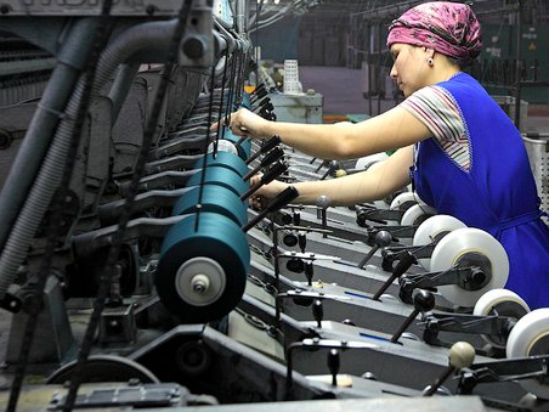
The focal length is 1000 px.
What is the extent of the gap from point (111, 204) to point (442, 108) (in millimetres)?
901

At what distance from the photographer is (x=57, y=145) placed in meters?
1.42

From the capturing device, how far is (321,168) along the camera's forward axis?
615 cm

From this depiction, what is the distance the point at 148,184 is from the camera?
2.79 meters

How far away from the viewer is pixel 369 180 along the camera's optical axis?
10.9 feet

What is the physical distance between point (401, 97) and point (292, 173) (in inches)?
165

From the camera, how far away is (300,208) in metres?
4.66

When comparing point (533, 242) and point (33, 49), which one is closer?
point (533, 242)

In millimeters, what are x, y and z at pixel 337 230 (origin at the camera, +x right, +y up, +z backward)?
(270, -105, -4295)

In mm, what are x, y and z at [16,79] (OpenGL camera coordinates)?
(-2800, 1370, -10926)

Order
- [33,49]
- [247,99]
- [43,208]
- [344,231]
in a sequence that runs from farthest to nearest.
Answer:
[33,49], [247,99], [344,231], [43,208]

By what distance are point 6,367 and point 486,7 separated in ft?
83.6

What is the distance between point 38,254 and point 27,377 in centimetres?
26

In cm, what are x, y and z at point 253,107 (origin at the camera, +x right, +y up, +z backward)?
(-12, 56, -574)

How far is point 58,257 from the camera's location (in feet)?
6.35

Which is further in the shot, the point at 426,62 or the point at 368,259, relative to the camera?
the point at 368,259

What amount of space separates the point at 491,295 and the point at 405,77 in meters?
0.87

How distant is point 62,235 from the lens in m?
1.85

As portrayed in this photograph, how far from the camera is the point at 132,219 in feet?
7.40

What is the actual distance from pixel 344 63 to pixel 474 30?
36625 mm

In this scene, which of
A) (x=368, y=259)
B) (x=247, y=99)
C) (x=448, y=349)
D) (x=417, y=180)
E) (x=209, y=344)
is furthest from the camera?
(x=247, y=99)

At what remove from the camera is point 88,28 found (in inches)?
56.1

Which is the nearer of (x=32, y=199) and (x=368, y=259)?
(x=32, y=199)
